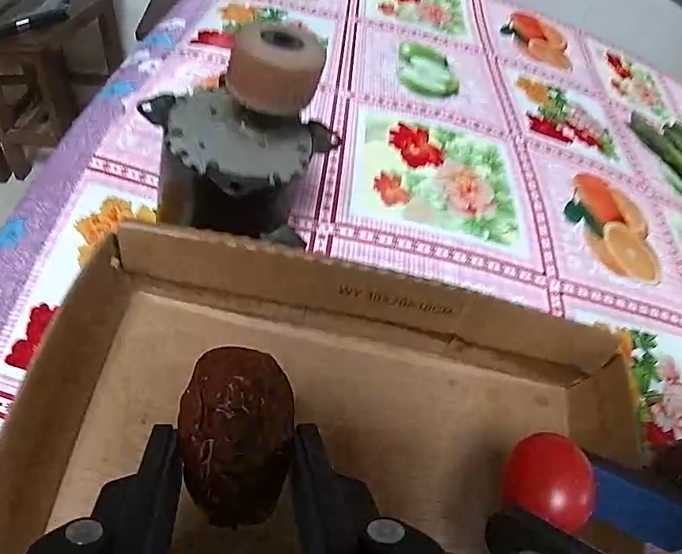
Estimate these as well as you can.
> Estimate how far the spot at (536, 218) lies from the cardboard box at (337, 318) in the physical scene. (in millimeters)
151 mm
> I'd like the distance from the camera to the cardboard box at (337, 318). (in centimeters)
18.1 cm
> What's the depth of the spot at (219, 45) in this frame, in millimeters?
305 mm
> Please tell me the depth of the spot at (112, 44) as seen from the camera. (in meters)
1.155 m
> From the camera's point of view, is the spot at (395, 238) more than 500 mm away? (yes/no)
No
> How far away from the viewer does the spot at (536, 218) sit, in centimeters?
26.5 cm
